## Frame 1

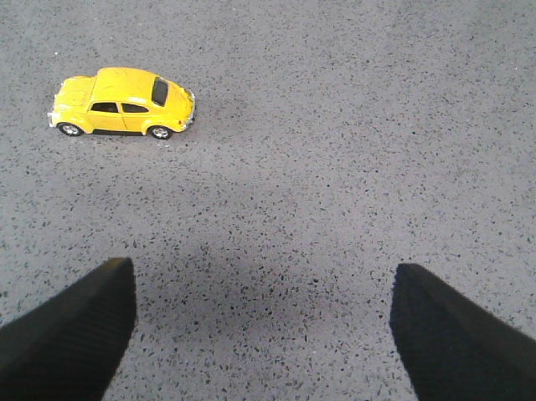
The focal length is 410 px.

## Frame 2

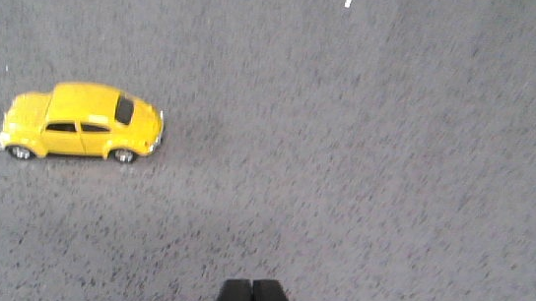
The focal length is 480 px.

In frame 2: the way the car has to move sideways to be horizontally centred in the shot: right.
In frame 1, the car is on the left.
